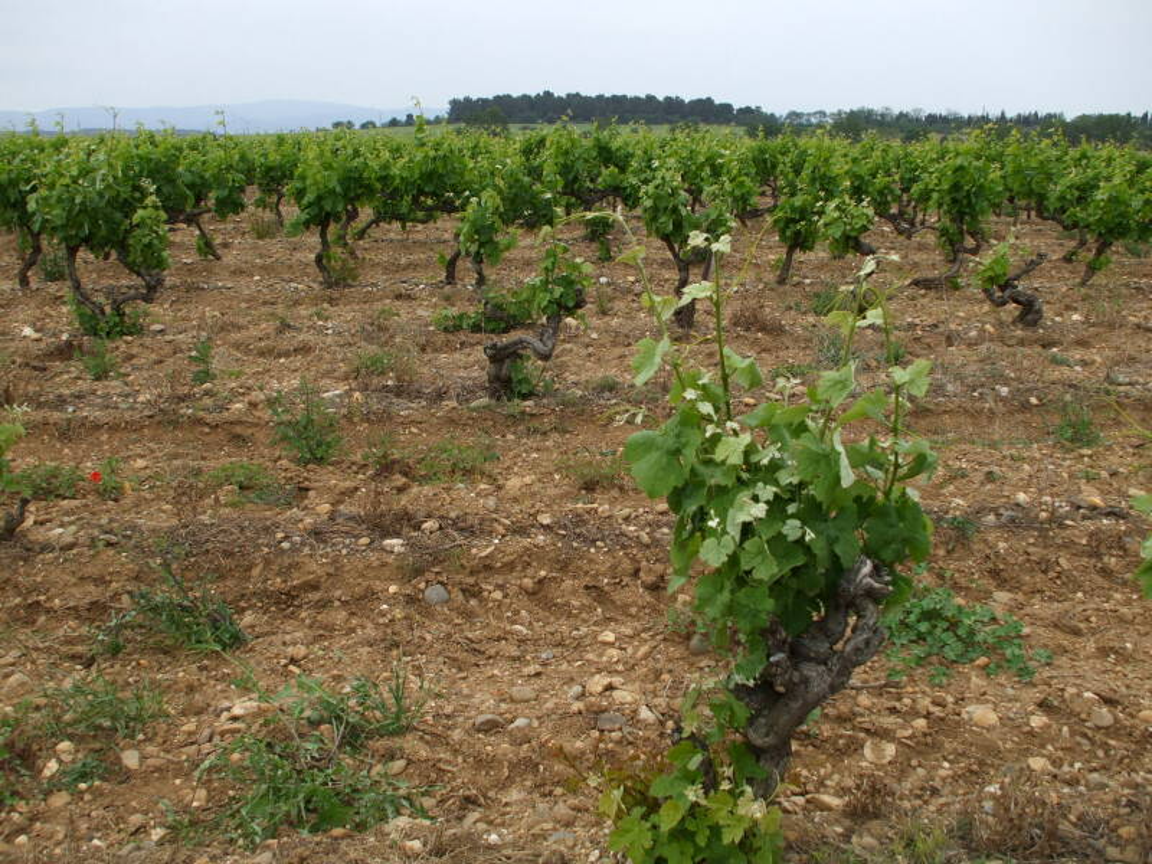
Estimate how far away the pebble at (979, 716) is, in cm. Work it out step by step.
Edges: (963, 716), (998, 716)
Physical span ≈ 14.6 cm
Span in the image = 998 - 963 = 35 px
Focal length ≈ 900 px
Distance from the camera = focal length · physical span / span in the image = 900 · 14.6 / 35 = 375.4 cm
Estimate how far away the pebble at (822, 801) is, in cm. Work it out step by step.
Edges: (805, 798), (844, 805)
Physical span ≈ 14.7 cm
Span in the image = √((844 - 805)² + (805 - 798)²) = 40 px
Distance from the camera = focal length · physical span / span in the image = 900 · 14.7 / 40 = 330.8 cm
